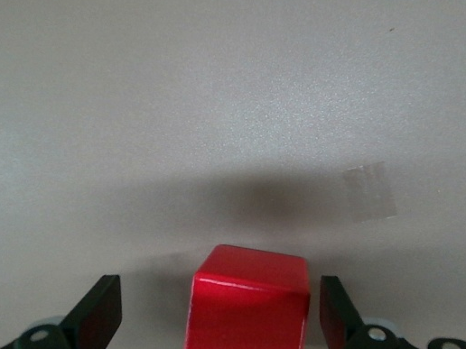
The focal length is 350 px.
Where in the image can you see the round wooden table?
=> Not in view
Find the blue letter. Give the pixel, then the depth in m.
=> No blue letter visible
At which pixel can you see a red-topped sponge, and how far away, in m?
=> Can't see any red-topped sponge
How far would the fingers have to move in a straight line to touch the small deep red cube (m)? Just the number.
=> 0.023
